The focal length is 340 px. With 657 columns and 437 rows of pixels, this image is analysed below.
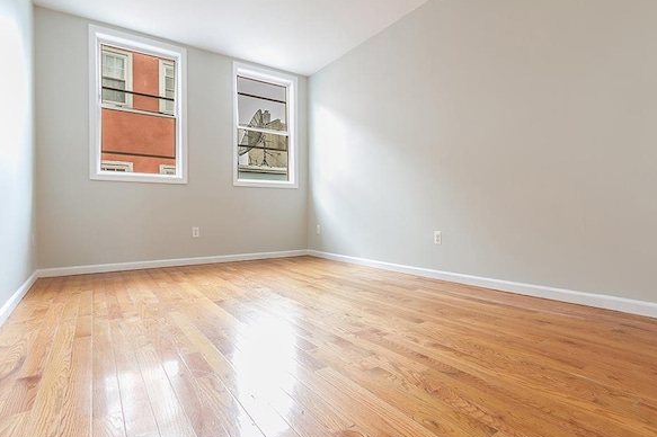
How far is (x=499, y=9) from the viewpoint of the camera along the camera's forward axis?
2.58 metres

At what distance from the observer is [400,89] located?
3371mm

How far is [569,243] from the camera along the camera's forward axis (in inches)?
89.6

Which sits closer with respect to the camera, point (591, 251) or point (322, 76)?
point (591, 251)

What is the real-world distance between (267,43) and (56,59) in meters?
2.06

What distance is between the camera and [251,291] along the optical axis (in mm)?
2588

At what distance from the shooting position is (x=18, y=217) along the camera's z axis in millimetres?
2287

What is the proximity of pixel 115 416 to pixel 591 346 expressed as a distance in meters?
1.90

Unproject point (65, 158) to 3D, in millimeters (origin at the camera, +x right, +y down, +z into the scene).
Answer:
(-2520, -579, 3114)

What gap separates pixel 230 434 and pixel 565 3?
3016 mm

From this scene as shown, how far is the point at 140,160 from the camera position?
3583mm

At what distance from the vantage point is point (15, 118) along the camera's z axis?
2194 mm

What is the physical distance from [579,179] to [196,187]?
3548 millimetres

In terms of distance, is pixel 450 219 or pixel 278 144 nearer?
pixel 450 219

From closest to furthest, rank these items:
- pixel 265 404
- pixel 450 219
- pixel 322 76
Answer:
pixel 265 404 < pixel 450 219 < pixel 322 76

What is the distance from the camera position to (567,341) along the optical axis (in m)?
1.62

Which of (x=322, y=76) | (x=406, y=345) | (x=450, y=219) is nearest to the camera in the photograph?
(x=406, y=345)

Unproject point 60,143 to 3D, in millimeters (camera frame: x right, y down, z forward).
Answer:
(-2555, -714, 3087)

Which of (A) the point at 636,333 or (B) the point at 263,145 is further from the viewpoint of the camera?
(B) the point at 263,145

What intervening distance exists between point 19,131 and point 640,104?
4.02 m

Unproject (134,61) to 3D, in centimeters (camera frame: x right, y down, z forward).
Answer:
(-211, -171, 355)

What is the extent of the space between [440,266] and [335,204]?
1622 millimetres

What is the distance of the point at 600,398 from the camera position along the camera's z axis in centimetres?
112
